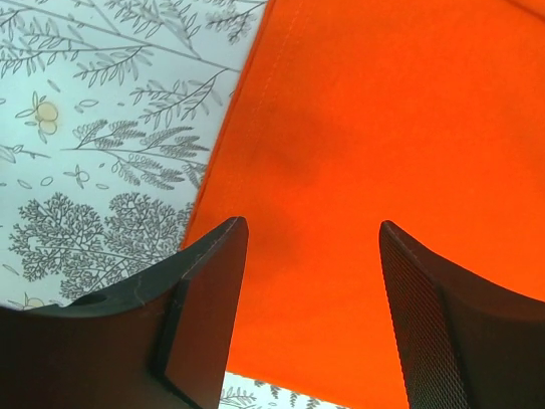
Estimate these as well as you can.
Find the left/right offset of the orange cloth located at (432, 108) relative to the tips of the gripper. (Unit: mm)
63 mm right

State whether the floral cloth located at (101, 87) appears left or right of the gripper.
Left

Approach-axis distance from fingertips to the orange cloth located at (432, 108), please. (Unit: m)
0.080 m

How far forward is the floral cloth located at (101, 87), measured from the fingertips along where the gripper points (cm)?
8.0 cm

